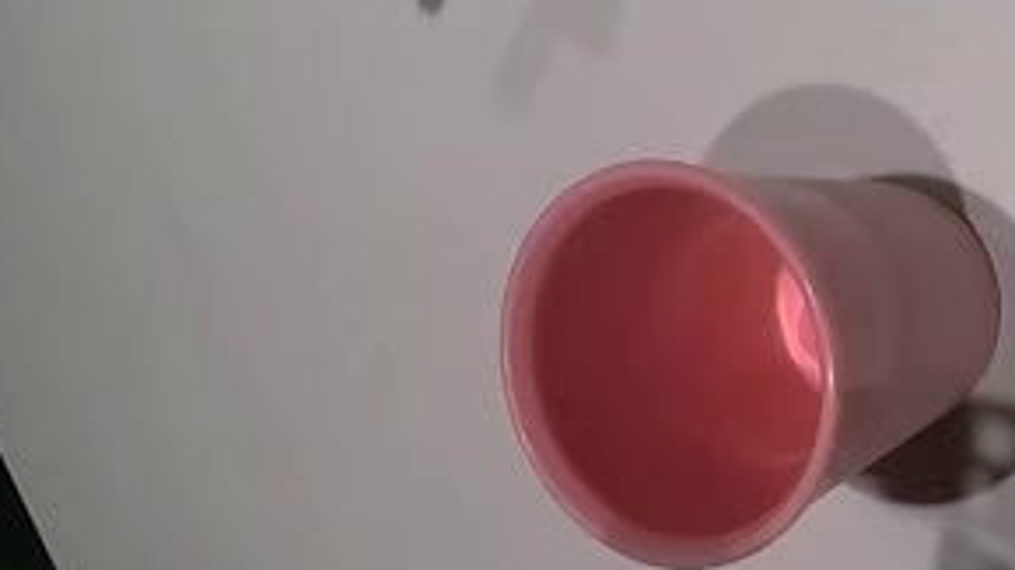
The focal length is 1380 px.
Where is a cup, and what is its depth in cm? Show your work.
Pixel: (722, 344)
Edges: (505, 363), (985, 363)
Apparent span = 985 − 505 = 480 px
Physical span ≈ 9.4 cm
Depth = focal length × physical span / apparent span = 1380 × 9.4 / 480 = 27.0 cm
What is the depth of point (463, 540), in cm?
38.2
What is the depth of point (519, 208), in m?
0.35
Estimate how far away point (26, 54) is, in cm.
48.1
